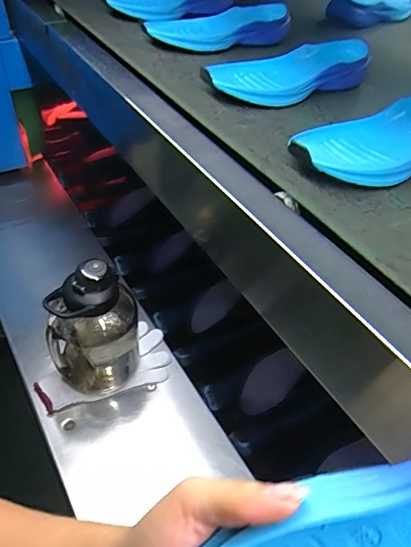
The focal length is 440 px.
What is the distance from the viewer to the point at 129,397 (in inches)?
27.68

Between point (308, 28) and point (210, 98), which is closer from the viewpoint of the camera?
point (210, 98)

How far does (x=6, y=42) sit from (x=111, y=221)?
1.376 feet

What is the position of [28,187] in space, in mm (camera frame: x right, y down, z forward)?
(-421, -205, 1040)

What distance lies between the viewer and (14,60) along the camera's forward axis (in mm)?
938

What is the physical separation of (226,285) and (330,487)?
0.694 meters

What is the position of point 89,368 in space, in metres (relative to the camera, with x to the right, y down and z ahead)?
(-0.180, 0.148, 0.680)

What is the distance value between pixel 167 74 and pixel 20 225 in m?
0.517

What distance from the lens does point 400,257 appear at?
36.9 cm

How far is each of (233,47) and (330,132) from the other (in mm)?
300

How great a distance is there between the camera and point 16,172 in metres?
1.051

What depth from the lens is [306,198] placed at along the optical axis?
421 millimetres

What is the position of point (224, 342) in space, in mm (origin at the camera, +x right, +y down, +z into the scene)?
(35, 130, 820)

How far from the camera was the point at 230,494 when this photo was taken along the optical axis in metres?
0.190

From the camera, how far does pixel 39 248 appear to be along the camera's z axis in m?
0.922

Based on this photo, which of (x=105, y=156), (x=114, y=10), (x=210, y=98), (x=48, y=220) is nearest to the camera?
(x=210, y=98)

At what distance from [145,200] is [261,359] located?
481 millimetres

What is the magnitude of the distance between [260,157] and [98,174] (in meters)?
0.774

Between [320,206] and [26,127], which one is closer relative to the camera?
[320,206]

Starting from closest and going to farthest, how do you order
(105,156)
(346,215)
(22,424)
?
(346,215), (105,156), (22,424)

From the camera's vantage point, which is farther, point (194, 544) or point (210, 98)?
point (210, 98)

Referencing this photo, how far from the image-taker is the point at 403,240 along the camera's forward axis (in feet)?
1.265

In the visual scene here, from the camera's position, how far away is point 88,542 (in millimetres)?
223
